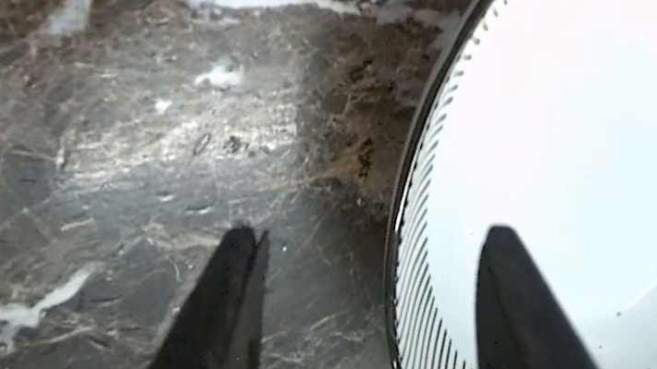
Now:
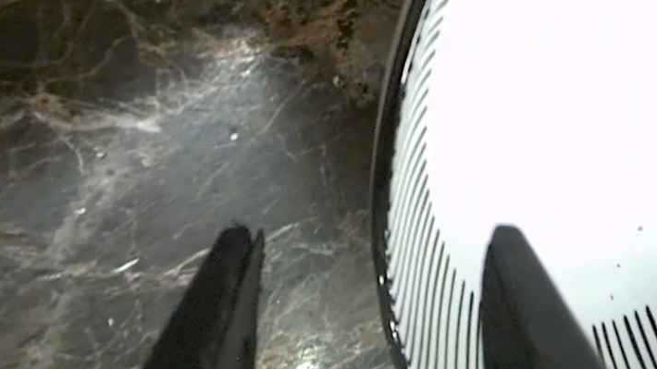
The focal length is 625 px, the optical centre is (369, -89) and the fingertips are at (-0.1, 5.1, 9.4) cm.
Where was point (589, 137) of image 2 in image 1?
[563, 238]
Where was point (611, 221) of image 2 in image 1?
[593, 307]
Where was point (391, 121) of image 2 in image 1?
[399, 224]
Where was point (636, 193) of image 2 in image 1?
[609, 283]
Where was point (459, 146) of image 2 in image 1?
[460, 258]
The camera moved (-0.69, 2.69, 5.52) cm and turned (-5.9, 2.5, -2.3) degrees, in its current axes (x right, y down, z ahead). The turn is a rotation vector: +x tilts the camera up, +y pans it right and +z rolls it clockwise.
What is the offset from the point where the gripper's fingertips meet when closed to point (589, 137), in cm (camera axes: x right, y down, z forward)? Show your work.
In image 1: (563, 238)
Lens distortion: small
With the camera's turn undone = (563, 238) rotated by (5.9, -2.5, 2.3) degrees = (514, 163)
Parallax in x = 514 - 589 = -75 px
Pixels from centre = 514 - 369 = 145 px
Depth = (focal length * move right - pixels from centre * move ahead) / parallax = (625 * (-0.69) - 145 * 5.52) / (-75) = (-431.25 - 800.4) / (-75) = -1231.65 / (-75) = 16.4 cm
Right of the camera: about 5.8 cm
Down from the camera: about 5.6 cm
Offset = (right, down, depth) - fingertips = (5.8, 5.6, 16.4) - (-0.1, 5.1, 9.4) = (5.9, 0.5, 7.0) cm
Between the fingers? no
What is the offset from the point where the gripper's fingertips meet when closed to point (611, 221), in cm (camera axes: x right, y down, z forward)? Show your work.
In image 1: (593, 307)
Lens distortion: small
With the camera's turn undone = (593, 307) rotated by (5.9, -2.5, 2.3) degrees = (537, 225)
Parallax in x = 537 - 611 = -74 px
Pixels from centre = 537 - 369 = 168 px
Depth = (focal length * move right - pixels from centre * move ahead) / parallax = (625 * (-0.69) - 168 * 5.52) / (-74) = (-431.25 - 927.36) / (-74) = -1358.61 / (-74) = 18.4 cm
Right of the camera: about 7.1 cm
Down from the camera: about 8.6 cm
Offset = (right, down, depth) - fingertips = (7.1, 8.6, 18.4) - (-0.1, 5.1, 9.4) = (7.2, 3.5, 9.0) cm
Between the fingers? no
